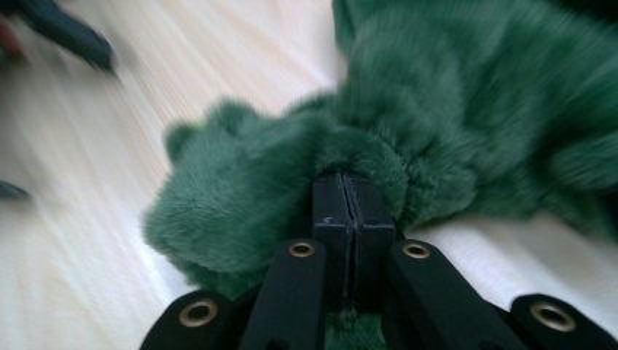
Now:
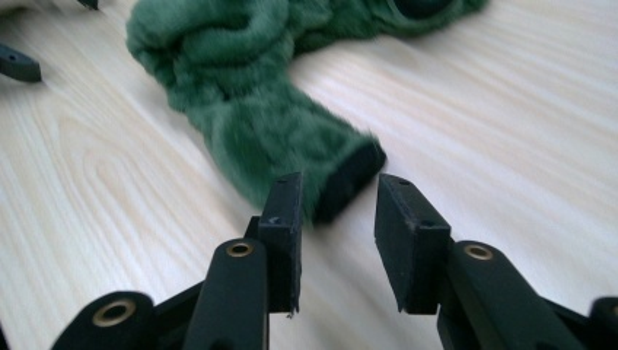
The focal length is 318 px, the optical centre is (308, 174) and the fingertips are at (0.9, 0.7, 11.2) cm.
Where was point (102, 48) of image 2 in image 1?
[114, 149]
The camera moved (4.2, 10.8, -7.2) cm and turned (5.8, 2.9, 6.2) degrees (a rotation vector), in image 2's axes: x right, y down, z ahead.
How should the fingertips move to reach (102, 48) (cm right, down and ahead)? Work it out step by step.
Same point in image 1: (114, 149)
Lens distortion: small
Without the rotation = (114, 149) rotated by (-5.8, -2.9, -6.2) degrees = (91, 204)
Shift in y = 204 - 48 = 156 px
Pixels from centre = 204 - 174 = 30 px
Depth = (focal length · move down - pixels from centre · move ahead) / shift = (318 · 10.8 - 30 · (-7.2)) / 156 = (3434.4 - (-216)) / 156 = 3650.4 / 156 = 23.4 cm
Right of the camera ≈ -15.3 cm
Down from the camera ≈ -9.4 cm
Offset = (right, down, depth) - fingertips = (-15.3, -9.4, 23.4) - (0.9, 0.7, 11.2) = (-16.2, -10.1, 12.2) cm
Is that point where the fingertips would close? no
